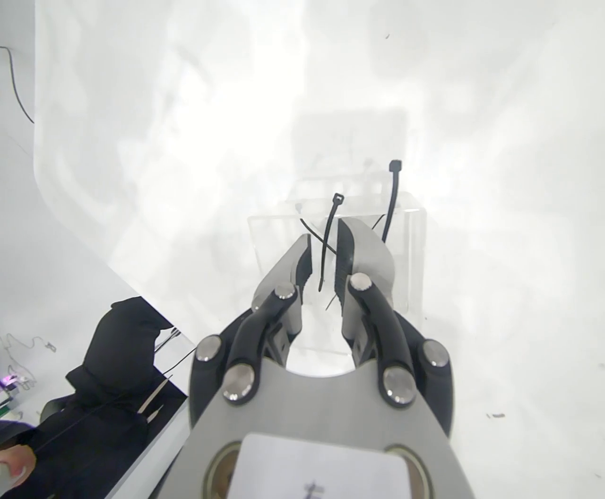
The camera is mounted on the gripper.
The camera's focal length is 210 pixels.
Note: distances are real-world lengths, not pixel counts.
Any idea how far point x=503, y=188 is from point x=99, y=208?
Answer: About 342 millimetres.
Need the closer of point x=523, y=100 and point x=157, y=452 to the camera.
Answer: Point x=523, y=100.
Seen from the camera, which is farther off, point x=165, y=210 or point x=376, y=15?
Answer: Point x=165, y=210.
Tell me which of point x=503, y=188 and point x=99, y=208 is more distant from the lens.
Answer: Point x=99, y=208.
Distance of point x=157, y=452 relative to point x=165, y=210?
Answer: About 363 millimetres.
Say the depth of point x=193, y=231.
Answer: About 191 millimetres.
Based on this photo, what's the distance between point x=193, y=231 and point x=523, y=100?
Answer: About 242 millimetres.
